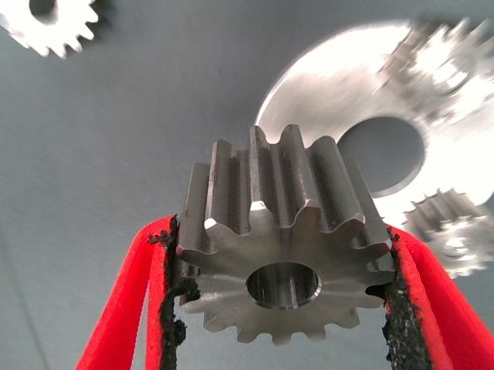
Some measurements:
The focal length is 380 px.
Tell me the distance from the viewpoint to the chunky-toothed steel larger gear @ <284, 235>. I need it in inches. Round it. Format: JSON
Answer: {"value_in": 3}
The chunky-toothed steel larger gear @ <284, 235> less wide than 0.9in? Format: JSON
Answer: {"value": false}
